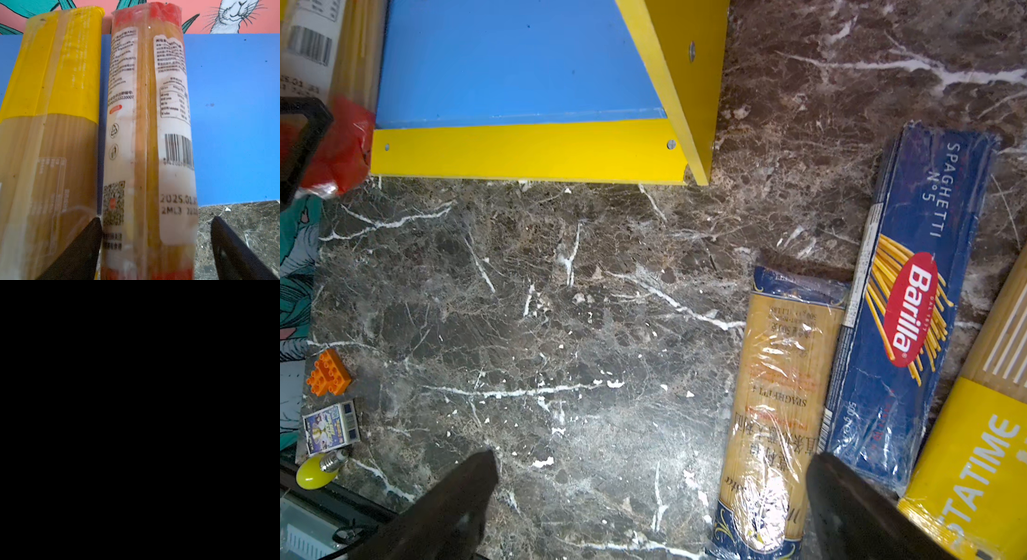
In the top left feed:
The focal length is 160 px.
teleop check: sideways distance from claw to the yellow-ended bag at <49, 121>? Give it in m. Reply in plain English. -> Measured sideways from the fingers, the position of the yellow-ended bag at <49, 121> is 0.08 m to the left.
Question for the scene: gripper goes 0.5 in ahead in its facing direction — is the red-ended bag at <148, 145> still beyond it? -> yes
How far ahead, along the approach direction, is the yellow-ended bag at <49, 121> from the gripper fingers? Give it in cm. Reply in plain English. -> Along where the gripper points, the separation between its tips and the yellow-ended bag at <49, 121> is 5 cm.
